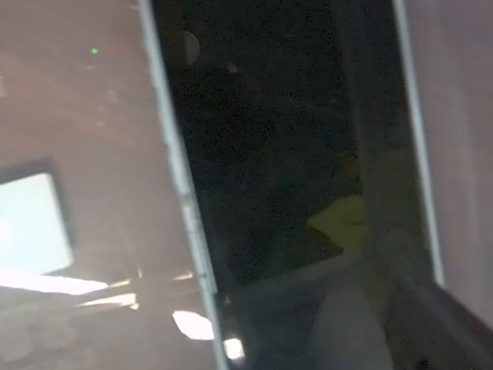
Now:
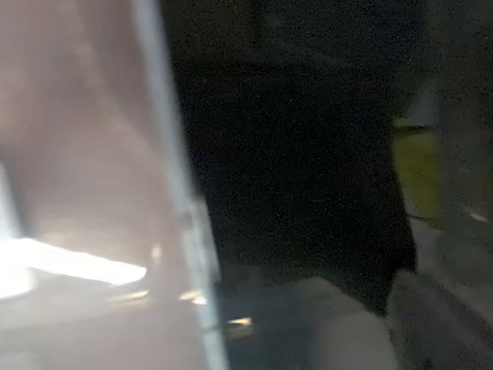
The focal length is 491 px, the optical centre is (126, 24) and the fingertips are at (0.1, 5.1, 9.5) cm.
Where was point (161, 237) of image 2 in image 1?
[159, 223]
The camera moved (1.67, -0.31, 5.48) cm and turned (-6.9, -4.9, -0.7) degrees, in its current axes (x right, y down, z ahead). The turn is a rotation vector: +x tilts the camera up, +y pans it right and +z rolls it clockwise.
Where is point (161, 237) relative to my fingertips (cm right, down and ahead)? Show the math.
Same point in image 1: (159, 223)
Lens distortion: small
With the camera's turn undone = (159, 223) rotated by (6.9, 4.9, 0.7) degrees = (197, 159)
Disparity in y = 159 − 237 = -78 px
Pixels from centre = 159 − 24 = 135 px
Depth = (focal length × move down − pixels from centre × move ahead) / disparity = (491 × (-0.31) − 135 × 5.48) / (-78) = (-152.21 − 739.8) / (-78) = -892.01 / (-78) = 11.4 cm
Right of the camera ≈ 0.8 cm
Down from the camera ≈ 4.6 cm
Offset = (right, down, depth) − fingertips = (0.8, 4.6, 11.4) − (0.1, 5.1, 9.5) = (0.7, -0.5, 1.9) cm
Between the fingers? no
